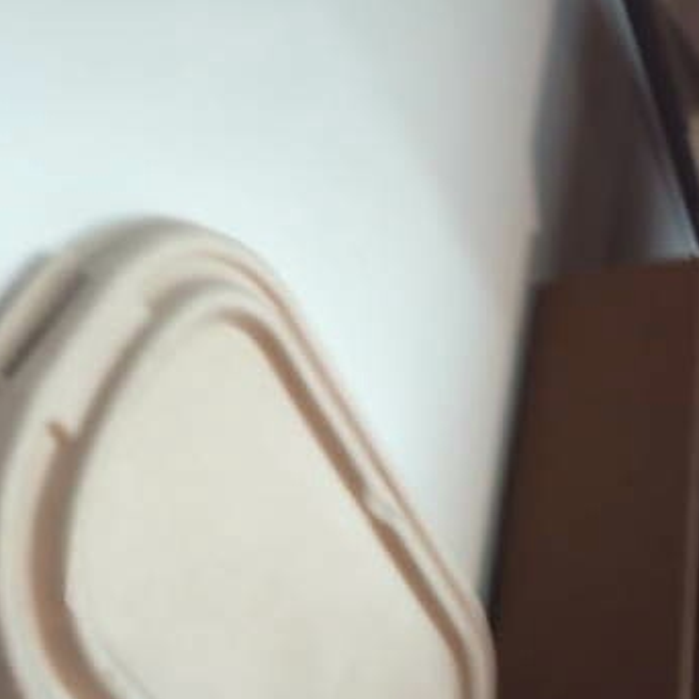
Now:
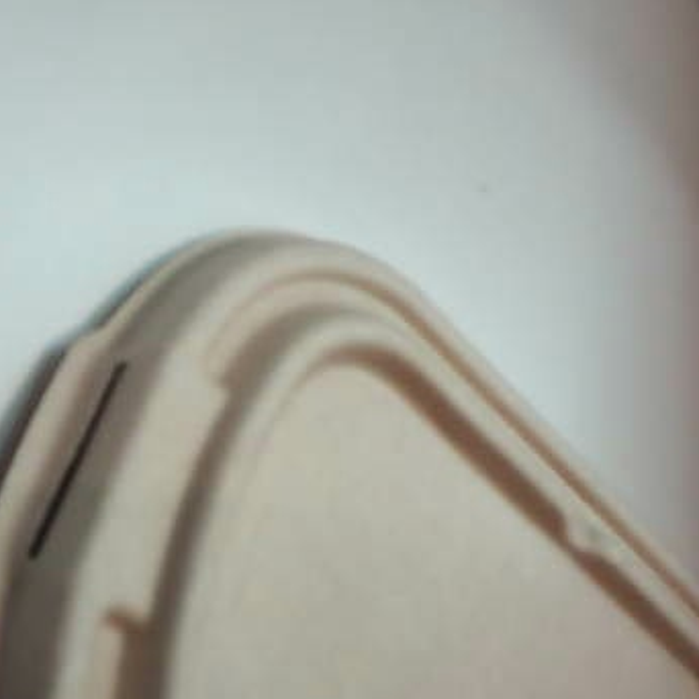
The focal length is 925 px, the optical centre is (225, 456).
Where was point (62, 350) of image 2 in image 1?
[44, 259]
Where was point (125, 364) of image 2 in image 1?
[86, 275]
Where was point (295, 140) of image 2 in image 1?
[225, 179]
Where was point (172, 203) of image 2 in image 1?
[135, 192]
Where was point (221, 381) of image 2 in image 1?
[149, 304]
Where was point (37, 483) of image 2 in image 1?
[15, 335]
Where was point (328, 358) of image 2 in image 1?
[223, 315]
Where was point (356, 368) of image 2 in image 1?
[240, 331]
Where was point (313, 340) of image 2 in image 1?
[215, 297]
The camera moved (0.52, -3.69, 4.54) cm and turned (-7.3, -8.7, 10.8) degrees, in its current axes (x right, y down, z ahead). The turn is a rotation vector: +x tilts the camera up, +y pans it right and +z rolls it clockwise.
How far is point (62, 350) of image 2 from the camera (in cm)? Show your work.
In image 1: (44, 259)
Lens distortion: small
Corrected for the turn = (44, 259) rotated by (7.3, 8.7, -10.8) degrees = (137, 163)
Shift in y = 163 - 350 = -187 px
Pixels from centre = 163 - 456 = -293 px
Depth = (focal length * move down - pixels from centre * move ahead) / shift = (925 * (-3.69) - (-293) * 4.54) / (-187) = (-3413.25 - (-1330.22)) / (-187) = -2083.03 / (-187) = 11.1 cm
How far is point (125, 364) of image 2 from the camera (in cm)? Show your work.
In image 1: (86, 275)
Lens distortion: small
Corrected for the turn = (86, 275) rotated by (7.3, 8.7, -10.8) degrees = (182, 170)
Shift in y = 170 - 364 = -194 px
Pixels from centre = 170 - 456 = -286 px
Depth = (focal length * move down - pixels from centre * move ahead) / shift = (925 * (-3.69) - (-286) * 4.54) / (-194) = (-3413.25 - (-1298.44)) / (-194) = -2114.81 / (-194) = 10.9 cm
